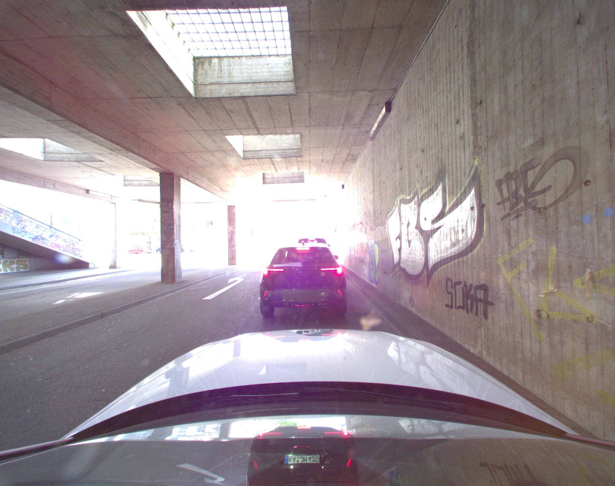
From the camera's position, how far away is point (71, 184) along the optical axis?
1222cm

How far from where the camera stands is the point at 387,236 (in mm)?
6108

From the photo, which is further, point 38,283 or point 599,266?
point 38,283

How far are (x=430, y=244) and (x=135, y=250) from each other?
2141 inches

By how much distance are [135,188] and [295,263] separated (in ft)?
44.7

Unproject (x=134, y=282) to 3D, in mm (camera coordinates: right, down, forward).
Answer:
(-7220, 1662, 9391)

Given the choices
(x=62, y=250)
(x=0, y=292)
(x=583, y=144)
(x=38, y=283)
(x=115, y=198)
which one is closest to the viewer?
(x=583, y=144)

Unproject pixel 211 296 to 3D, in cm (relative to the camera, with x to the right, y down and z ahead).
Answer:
(-291, 157, 670)

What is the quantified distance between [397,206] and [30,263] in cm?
2081

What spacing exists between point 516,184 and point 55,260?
74.2ft

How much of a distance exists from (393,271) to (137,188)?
14668 millimetres

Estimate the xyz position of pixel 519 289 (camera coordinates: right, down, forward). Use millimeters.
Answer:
(2040, 463, 2259)

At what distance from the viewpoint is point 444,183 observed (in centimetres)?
347

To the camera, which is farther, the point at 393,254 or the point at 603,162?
the point at 393,254

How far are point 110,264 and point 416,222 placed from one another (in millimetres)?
19262

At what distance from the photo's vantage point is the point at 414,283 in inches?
179

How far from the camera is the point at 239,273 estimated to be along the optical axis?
1172cm

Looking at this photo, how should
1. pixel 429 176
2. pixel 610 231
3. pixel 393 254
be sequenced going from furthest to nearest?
pixel 393 254 → pixel 429 176 → pixel 610 231

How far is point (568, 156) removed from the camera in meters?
1.82

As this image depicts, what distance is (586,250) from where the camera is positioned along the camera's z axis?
1720 millimetres

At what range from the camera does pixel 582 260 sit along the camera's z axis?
1.74 meters

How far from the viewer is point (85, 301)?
5917 mm

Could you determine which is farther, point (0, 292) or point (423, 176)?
point (0, 292)
